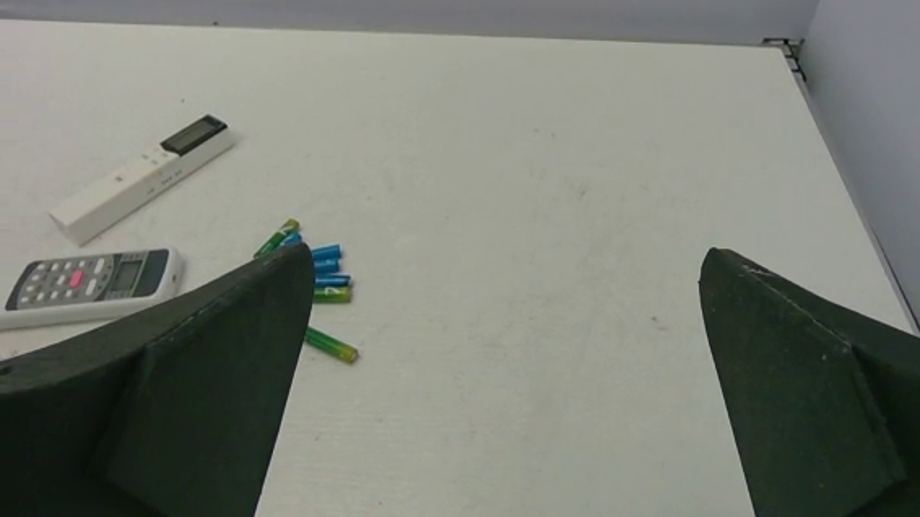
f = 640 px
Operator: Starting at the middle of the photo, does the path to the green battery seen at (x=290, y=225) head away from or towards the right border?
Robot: away from
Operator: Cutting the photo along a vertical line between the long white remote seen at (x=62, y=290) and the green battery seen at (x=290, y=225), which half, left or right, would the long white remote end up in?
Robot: left
